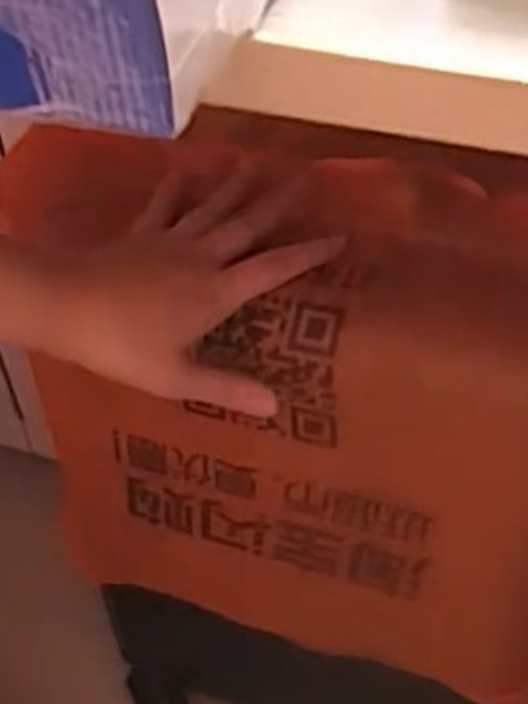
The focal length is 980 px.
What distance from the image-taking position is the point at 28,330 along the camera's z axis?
1.578 feet

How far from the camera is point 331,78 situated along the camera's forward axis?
24.5 cm

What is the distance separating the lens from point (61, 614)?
108.0 cm

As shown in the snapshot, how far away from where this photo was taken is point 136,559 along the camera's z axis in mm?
765

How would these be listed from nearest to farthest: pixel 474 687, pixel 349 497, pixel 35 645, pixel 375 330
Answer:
1. pixel 375 330
2. pixel 349 497
3. pixel 474 687
4. pixel 35 645

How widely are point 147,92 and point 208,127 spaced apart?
1.325ft

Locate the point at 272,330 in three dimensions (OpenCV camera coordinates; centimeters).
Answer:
(0.5, -1.2, 55.0)

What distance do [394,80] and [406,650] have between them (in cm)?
54.7

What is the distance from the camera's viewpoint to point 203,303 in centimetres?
52.4

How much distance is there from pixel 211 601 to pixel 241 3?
0.582 meters

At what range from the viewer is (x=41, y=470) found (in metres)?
1.141

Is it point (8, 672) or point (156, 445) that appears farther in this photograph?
point (8, 672)

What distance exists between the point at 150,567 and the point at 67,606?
0.363 m

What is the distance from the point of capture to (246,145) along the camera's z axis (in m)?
0.618

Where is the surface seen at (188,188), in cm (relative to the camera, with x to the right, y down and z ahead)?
(-4.7, -10.2, 63.6)

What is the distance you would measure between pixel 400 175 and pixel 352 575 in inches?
10.46

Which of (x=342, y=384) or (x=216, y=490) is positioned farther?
(x=216, y=490)

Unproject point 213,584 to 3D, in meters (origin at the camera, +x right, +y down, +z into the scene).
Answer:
(-0.040, 0.181, 0.750)

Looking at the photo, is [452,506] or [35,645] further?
[35,645]

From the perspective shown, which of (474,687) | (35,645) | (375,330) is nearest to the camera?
(375,330)

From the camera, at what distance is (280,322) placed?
549mm

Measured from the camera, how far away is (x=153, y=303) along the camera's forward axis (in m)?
0.511

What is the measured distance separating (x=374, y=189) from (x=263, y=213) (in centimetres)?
6.8
